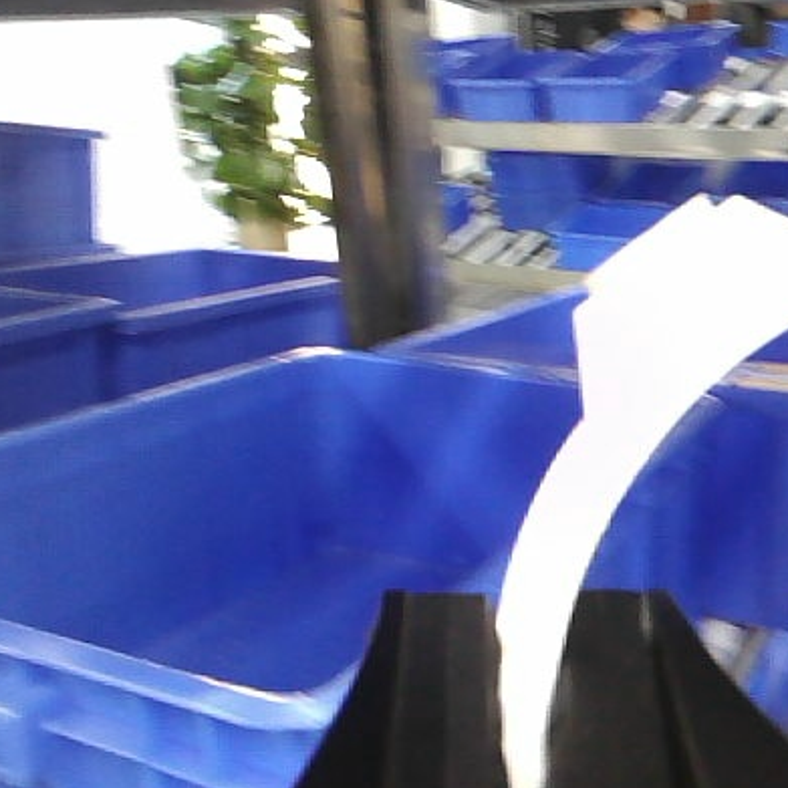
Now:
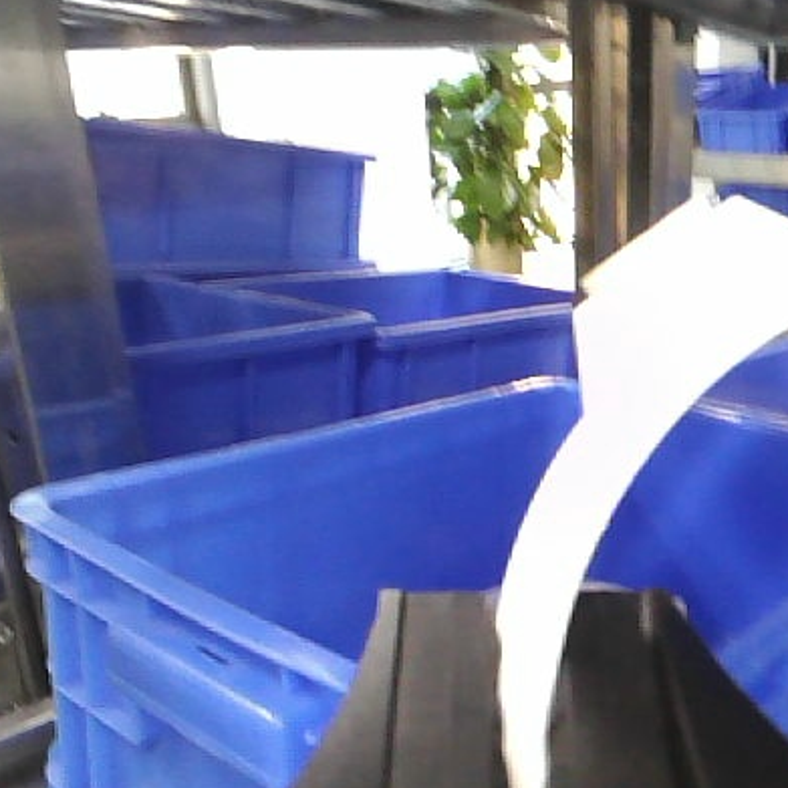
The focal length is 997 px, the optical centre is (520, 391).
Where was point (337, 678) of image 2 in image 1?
[78, 660]
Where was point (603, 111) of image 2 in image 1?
[340, 81]
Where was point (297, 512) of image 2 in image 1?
[39, 509]
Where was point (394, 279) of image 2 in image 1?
[136, 261]
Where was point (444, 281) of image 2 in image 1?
[193, 260]
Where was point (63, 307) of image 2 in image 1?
out of view
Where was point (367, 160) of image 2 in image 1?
[95, 137]
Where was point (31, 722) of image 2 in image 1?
out of view
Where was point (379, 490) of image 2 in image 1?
[132, 477]
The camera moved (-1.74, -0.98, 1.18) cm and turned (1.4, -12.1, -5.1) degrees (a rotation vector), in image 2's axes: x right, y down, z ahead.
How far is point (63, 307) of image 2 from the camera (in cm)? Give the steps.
Same point in image 1: out of view, so can't triangulate
Estimated depth: about 53.6 cm
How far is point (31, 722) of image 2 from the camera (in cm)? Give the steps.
Same point in image 1: out of view, so can't triangulate
Estimated depth: about 53.2 cm
